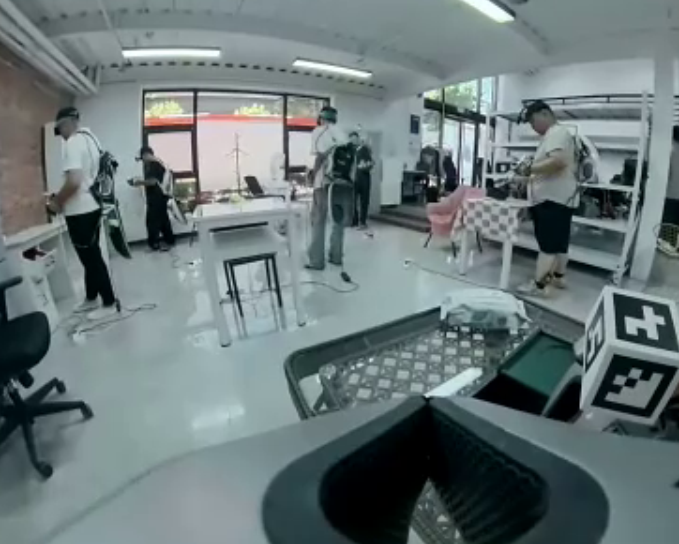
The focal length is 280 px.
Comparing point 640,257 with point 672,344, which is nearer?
point 672,344

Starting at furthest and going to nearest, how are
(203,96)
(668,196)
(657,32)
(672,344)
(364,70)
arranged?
(203,96) → (364,70) → (668,196) → (657,32) → (672,344)

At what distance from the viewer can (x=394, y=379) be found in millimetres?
491

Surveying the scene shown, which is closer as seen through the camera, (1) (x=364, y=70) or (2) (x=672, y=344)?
(2) (x=672, y=344)

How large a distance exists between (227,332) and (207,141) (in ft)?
14.85

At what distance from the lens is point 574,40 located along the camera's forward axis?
6.695 ft

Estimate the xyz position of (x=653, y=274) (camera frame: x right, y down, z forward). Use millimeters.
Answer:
(3678, 102, 2032)

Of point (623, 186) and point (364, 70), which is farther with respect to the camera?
point (364, 70)

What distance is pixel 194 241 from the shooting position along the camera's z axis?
189.21 inches

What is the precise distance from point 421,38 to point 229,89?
137.95 inches

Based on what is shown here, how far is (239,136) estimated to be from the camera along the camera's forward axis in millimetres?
5222

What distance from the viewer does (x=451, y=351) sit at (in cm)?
52.7

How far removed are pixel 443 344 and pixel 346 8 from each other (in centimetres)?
377.4

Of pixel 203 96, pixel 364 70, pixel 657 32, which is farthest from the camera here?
pixel 203 96

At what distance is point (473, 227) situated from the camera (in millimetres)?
2376

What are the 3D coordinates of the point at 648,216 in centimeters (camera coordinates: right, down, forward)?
(328.8, -59.1, 184.7)

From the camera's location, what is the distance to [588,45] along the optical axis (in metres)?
1.93

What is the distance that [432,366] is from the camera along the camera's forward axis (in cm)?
50.3

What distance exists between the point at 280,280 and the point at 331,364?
242.2 cm

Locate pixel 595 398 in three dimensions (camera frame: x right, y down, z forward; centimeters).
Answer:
(18.3, 10.3, 14.6)

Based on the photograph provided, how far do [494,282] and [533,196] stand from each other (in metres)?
0.96

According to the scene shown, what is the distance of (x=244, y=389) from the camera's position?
1.52 m

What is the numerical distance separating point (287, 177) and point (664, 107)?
6.23 metres
